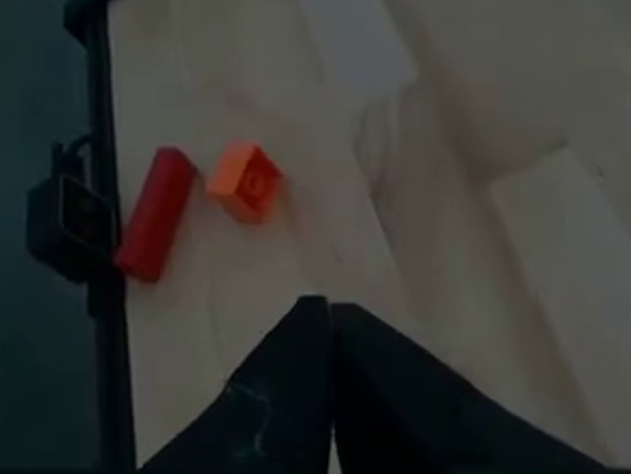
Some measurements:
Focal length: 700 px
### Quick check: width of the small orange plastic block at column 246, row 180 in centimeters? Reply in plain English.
It's about 3.8 cm across.

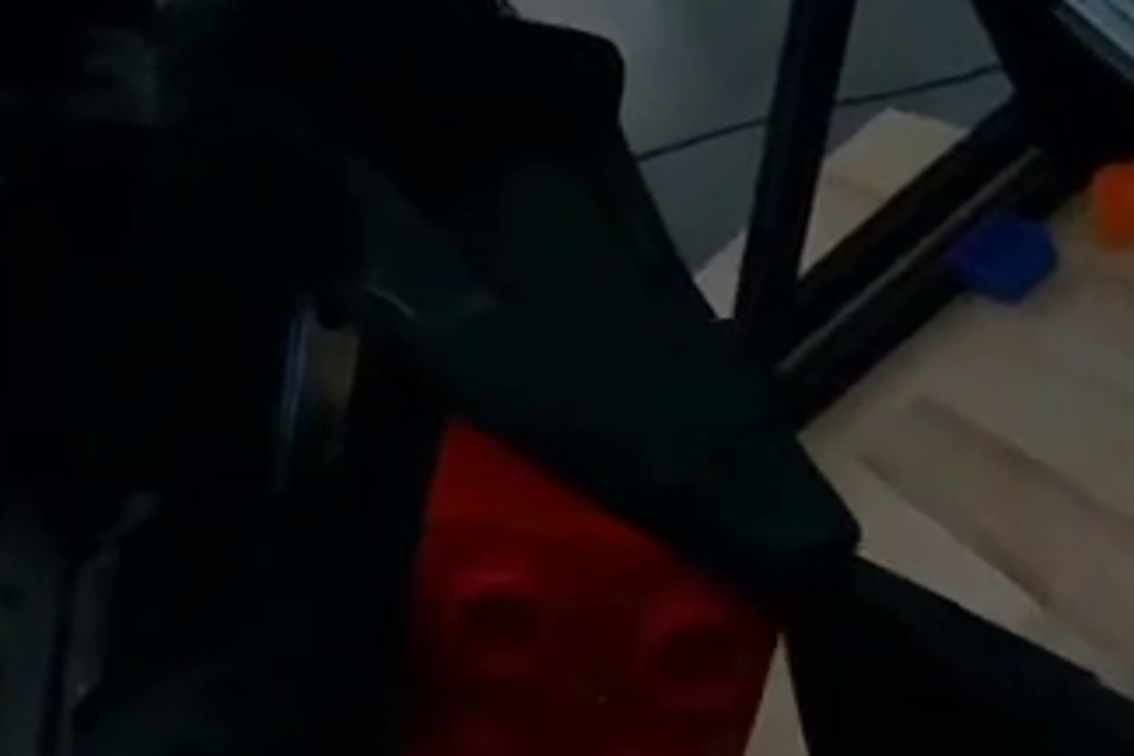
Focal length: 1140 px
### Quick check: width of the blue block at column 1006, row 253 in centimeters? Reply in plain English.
It's about 4.3 cm across.

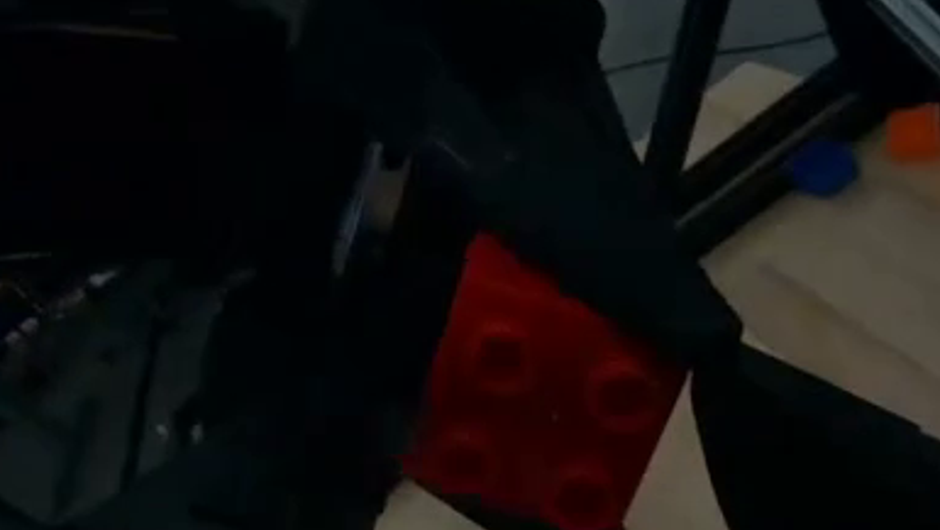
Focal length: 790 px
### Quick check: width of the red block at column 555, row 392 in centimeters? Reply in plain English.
It's about 3.1 cm across.

